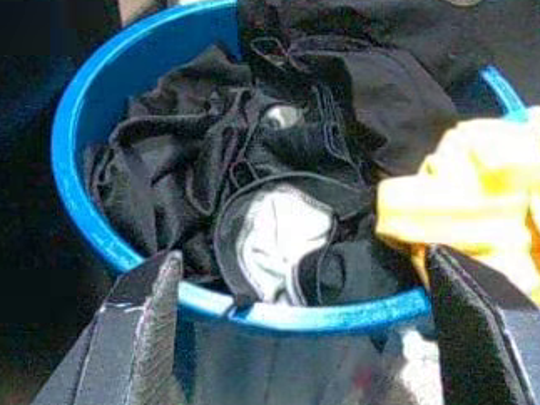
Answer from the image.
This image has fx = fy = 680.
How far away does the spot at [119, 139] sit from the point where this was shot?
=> about 17.9in
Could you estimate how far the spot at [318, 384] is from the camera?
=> about 16.9in
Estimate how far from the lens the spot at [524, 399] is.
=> about 3.1in
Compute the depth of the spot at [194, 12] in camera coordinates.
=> about 20.4in
